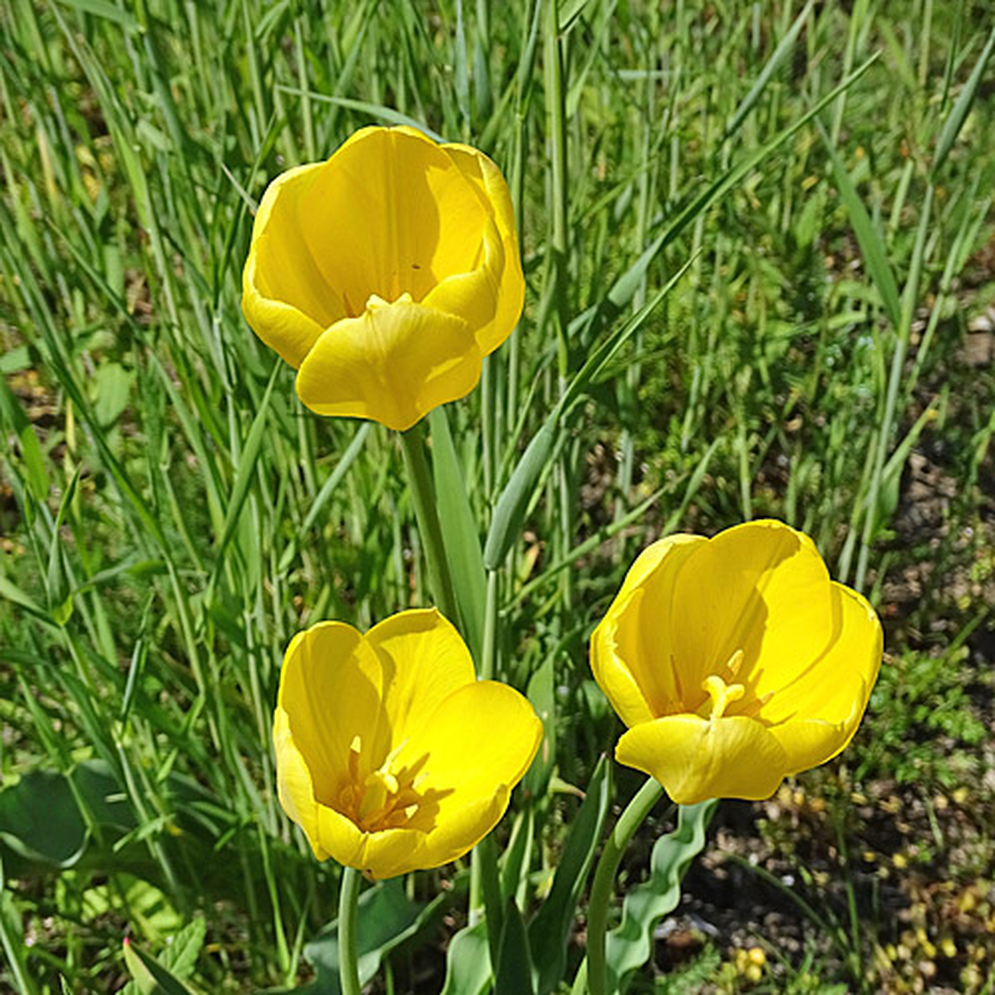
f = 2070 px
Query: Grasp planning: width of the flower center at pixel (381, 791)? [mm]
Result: 21 millimeters
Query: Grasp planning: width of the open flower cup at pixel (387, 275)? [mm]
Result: 70 millimeters
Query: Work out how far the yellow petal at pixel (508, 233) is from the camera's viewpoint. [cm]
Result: 49 centimeters
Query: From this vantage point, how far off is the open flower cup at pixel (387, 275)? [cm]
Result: 53 centimeters
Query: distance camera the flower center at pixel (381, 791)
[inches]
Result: 20 inches
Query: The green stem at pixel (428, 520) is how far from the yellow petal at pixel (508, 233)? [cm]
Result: 7 centimeters
